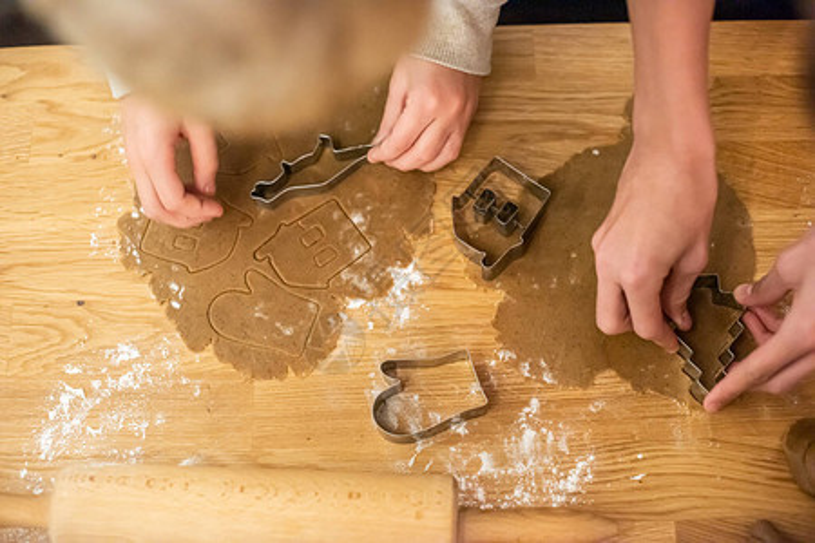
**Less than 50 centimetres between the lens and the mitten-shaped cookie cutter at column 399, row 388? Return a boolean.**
False

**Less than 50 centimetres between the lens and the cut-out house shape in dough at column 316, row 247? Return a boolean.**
False

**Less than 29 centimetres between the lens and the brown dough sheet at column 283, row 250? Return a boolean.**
False

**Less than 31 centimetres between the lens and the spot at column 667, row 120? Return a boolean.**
False

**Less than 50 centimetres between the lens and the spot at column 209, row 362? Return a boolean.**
False

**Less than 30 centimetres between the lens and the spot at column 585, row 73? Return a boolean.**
False

